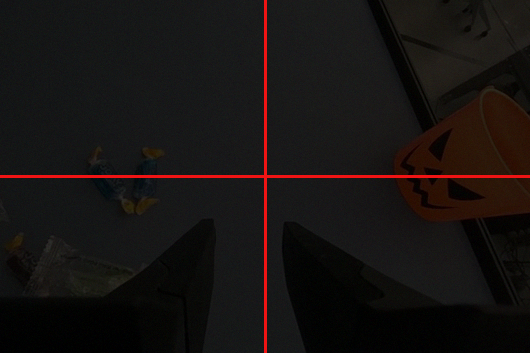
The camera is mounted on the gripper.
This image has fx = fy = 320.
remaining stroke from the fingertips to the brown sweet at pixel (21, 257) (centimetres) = 7.0
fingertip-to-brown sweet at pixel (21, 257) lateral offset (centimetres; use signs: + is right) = -13.6
